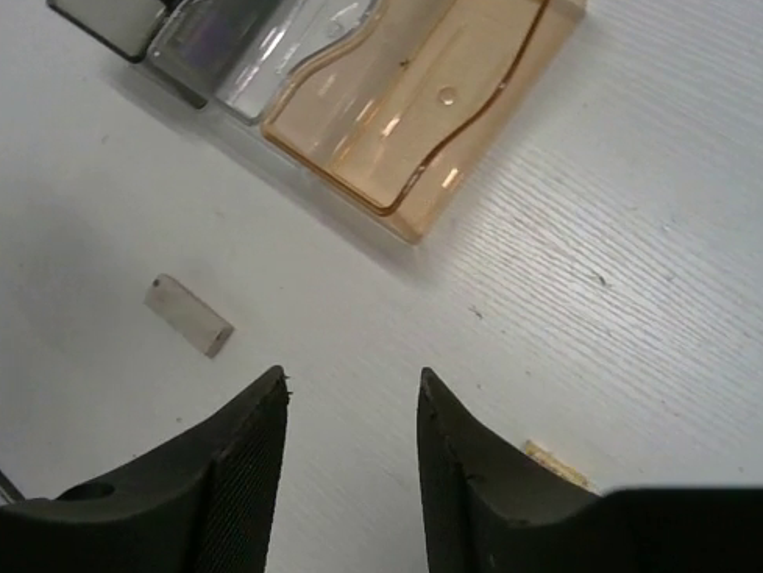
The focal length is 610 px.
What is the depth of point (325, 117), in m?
0.324
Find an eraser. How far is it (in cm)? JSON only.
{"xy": [189, 316], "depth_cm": 34.2}
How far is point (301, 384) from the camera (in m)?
0.329
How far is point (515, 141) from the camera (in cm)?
31.7
